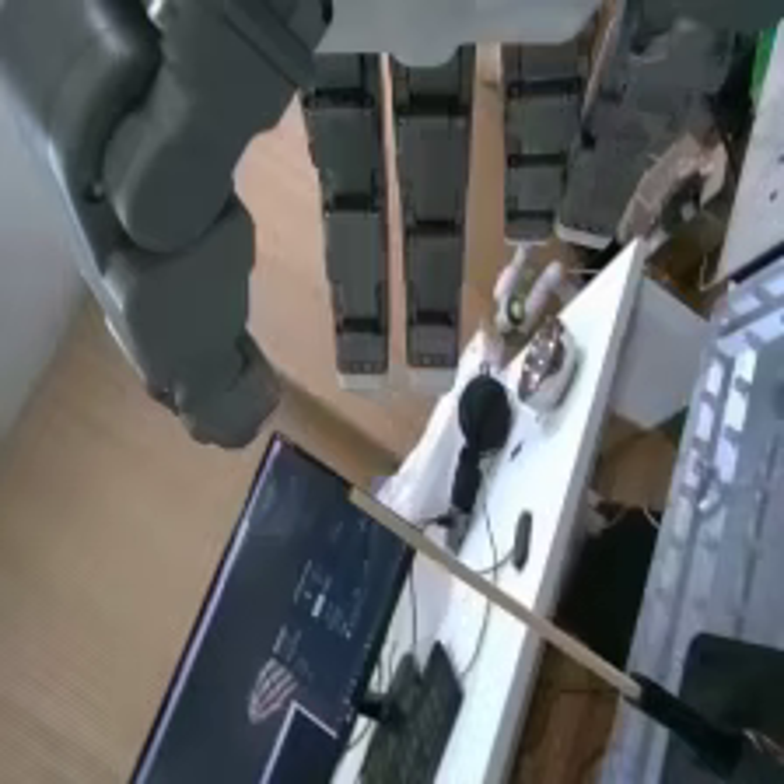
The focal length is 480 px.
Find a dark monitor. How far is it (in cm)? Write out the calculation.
Pixel: (278, 659)
Edge pixels: (205, 608), (370, 677)
Size in the image = sqrt((370 - 205)**2 + (677 - 608)**2) = 179 px
Actual size ~ 32.4 cm
Distance = focal length * actual size / size in the image = 480 * 32.4 / 179 = 86.9 cm
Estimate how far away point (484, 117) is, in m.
3.226
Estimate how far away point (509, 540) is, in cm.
72.3
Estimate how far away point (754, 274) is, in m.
0.304
